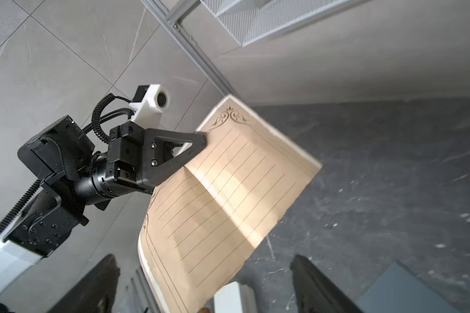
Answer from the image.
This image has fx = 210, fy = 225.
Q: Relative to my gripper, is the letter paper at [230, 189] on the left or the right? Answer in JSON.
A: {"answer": "right"}
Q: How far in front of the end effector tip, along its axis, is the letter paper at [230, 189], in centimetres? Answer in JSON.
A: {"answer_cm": 11.6}
